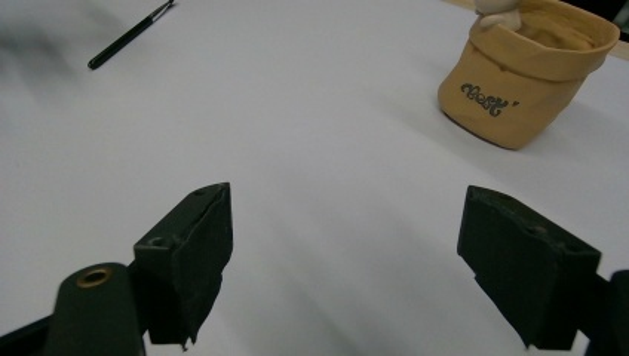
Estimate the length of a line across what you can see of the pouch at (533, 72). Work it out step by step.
Actual size ≈ 7.5 cm
Endpoints: (471, 31), (572, 98)
Apparent size = √((572 - 471)² + (98 - 31)²) = 121 px
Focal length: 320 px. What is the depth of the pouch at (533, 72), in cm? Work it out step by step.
Depth = focal length × actual size / apparent size = 320 × 7.5 / 121 = 19.8 cm
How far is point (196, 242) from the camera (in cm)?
7.3
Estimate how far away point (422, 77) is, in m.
0.290
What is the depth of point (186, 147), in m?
0.239
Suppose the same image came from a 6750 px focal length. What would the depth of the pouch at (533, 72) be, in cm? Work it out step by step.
Depth = focal length × actual size / apparent size = 6750 × 7.5 / 121 = 418.4 cm
